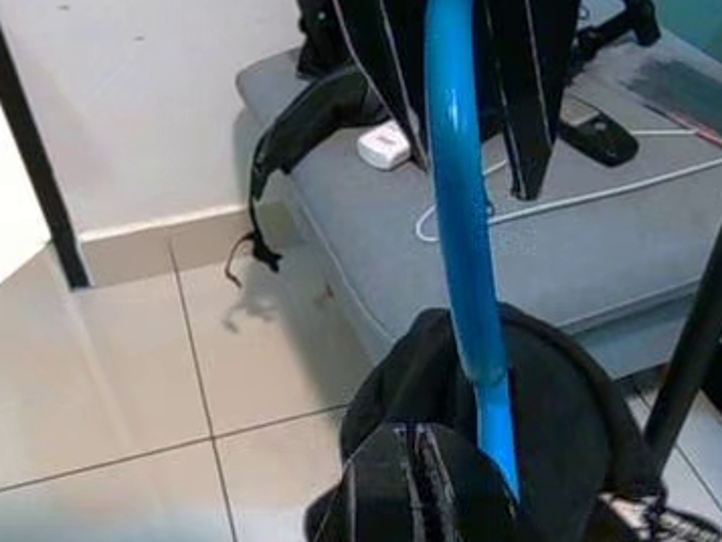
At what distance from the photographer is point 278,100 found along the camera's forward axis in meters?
1.04

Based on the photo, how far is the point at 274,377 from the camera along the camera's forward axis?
1.06m

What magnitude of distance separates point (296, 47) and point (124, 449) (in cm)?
59.6

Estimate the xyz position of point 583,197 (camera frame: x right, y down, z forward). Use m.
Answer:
(0.213, -0.070, 0.794)

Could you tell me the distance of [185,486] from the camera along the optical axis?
93.1 cm

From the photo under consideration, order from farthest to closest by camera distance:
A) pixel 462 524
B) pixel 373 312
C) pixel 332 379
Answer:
pixel 332 379
pixel 373 312
pixel 462 524

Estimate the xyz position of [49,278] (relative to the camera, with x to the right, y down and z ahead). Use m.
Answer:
(-0.498, 0.012, 1.286)

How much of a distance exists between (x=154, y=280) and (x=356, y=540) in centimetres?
120.7

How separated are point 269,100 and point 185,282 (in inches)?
12.86

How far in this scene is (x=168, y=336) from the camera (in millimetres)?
1130

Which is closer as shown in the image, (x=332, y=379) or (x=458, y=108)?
(x=458, y=108)

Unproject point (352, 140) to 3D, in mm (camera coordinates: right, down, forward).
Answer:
(-10, -137, 878)

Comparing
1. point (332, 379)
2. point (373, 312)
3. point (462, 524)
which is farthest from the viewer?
point (332, 379)

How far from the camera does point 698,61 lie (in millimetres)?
965

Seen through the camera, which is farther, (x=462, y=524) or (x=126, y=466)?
(x=126, y=466)

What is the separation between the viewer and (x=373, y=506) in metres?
0.08

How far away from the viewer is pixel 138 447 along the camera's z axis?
3.220 feet

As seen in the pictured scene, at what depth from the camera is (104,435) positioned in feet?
3.29

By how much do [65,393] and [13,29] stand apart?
0.48m

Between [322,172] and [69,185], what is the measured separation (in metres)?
0.55

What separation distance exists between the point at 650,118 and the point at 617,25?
0.14 m

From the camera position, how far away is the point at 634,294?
2.431 feet

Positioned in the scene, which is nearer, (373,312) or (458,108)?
(458,108)
